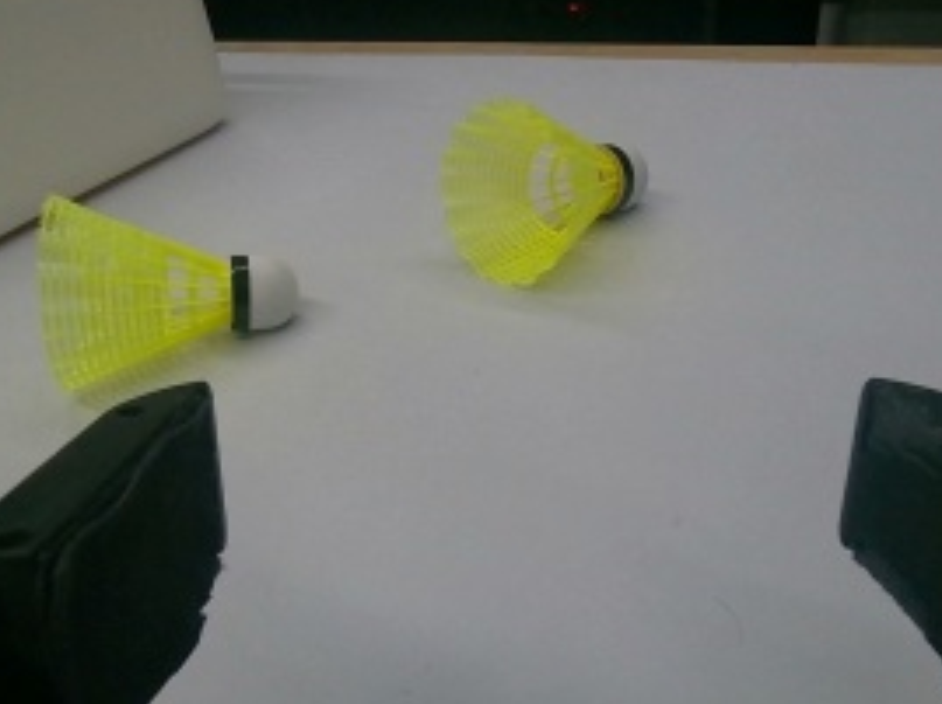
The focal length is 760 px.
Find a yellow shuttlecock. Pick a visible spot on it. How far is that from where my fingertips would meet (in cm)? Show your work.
Where the fingertips would meet: pixel (528, 412), depth ~ 11.2 cm
Yellow shuttlecock: pixel (534, 183), depth ~ 30.0 cm
Forward = object depth - fingertip depth = 30.0 - 11.2 = 18.8 cm
Right of the fingertips ~ 1.7 cm
Down from the fingertips ~ -7.9 cm
Total distance = sqrt(forward**2 + right**2 + down**2) = sqrt(18.8**2 + 1.7**2 + (-7.9)**2) = 20.5 cm
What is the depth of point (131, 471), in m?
0.07
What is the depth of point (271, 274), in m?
0.26
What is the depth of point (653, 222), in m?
0.30
